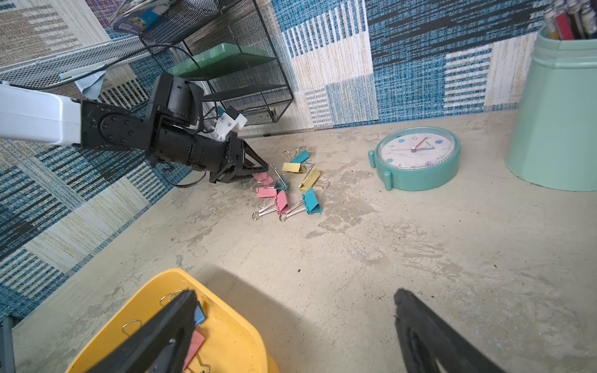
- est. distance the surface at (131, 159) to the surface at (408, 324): 32.4 inches.
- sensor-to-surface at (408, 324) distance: 3.3 inches.
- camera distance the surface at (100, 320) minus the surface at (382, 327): 6.2 inches.
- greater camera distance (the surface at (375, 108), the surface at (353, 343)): The surface at (375, 108).
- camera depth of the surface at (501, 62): 15.5 inches.
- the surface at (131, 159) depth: 26.3 inches.
